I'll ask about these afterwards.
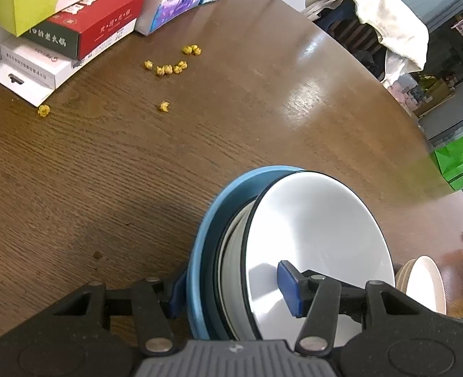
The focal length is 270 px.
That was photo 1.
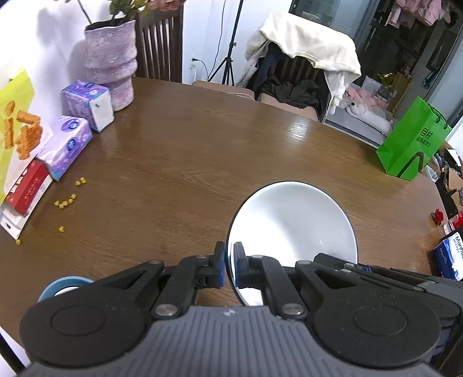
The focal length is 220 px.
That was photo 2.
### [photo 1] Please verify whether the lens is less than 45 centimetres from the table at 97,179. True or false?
true

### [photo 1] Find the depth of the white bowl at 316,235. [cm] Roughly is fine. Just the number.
17

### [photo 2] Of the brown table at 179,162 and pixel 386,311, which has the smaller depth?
pixel 386,311

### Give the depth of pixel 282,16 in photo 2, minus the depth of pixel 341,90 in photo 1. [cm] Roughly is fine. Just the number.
41

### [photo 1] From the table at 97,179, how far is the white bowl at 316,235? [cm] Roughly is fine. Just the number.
17

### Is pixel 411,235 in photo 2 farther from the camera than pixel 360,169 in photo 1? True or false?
true

